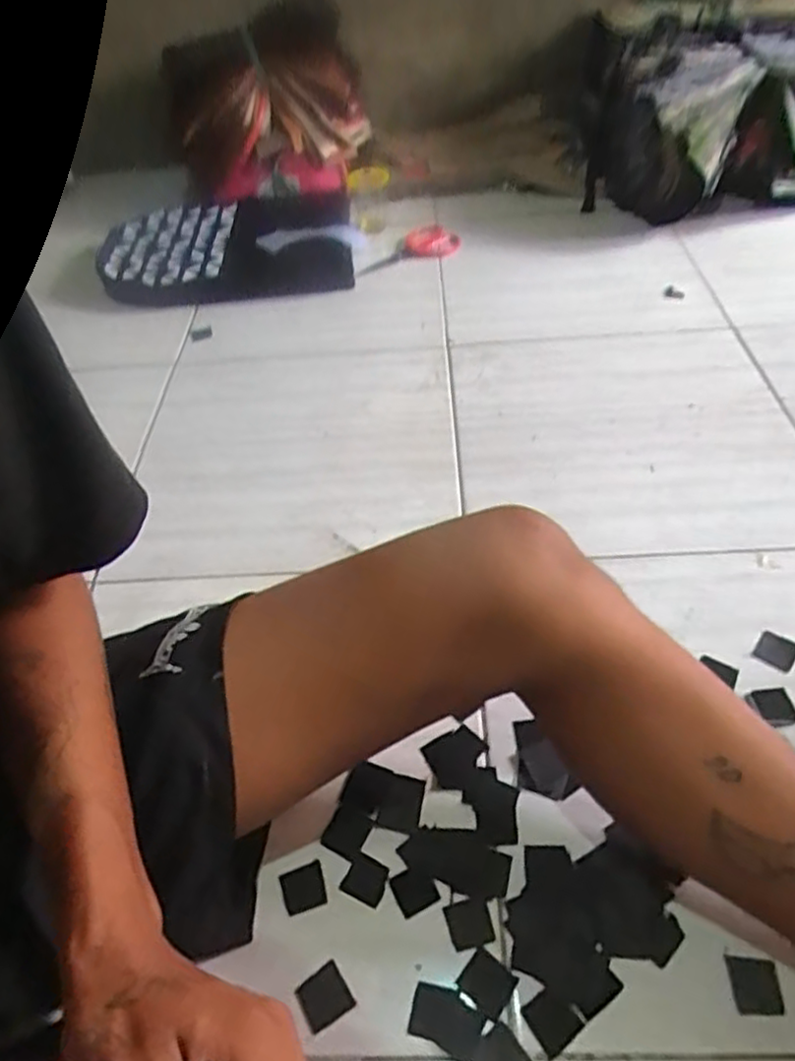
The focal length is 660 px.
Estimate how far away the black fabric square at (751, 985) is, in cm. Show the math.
Endpoints: (752, 957), (752, 1016)
Actual span ≈ 3.9 cm
Span in the image = 1016 - 957 = 59 px
Distance from the camera = focal length * actual span / span in the image = 660 * 3.9 / 59 = 43.6 cm
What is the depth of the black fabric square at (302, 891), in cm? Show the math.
Endpoints: (282, 896), (324, 881)
Actual span ≈ 3.4 cm
Span in the image = sqrt((324 - 282)^2 + (896 - 881)^2) = 45 px
Distance from the camera = focal length * actual span / span in the image = 660 * 3.4 / 45 = 49.9 cm
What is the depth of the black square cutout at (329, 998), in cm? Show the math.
Endpoints: (310, 975), (336, 1021)
Actual span ≈ 3.6 cm
Span in the image = sqrt((336 - 310)^2 + (1021 - 975)^2) = 53 px
Distance from the camera = focal length * actual span / span in the image = 660 * 3.6 / 53 = 44.8 cm
